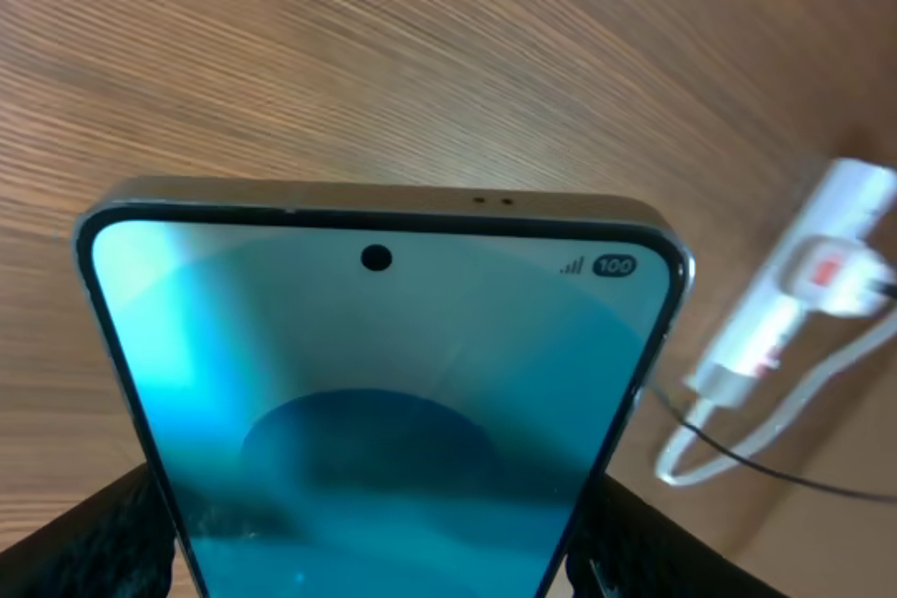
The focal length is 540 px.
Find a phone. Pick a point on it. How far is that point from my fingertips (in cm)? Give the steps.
Where the fingertips would meet: pixel (372, 491), depth: about 9.5 cm
Phone: pixel (382, 341), depth: about 7.0 cm
Forward = object depth - fingertip depth = 7.0 - 9.5 = -2.5 cm
Right of the fingertips: about 0.2 cm
Down from the fingertips: about -2.8 cm
Total distance = sqrt(forward^2 + right^2 + down^2) = sqrt((-2.5)^2 + 0.2^2 + (-2.8)^2) = 3.8 cm
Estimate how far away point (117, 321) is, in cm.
7.0
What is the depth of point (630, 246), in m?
0.062
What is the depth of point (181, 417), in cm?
7.8
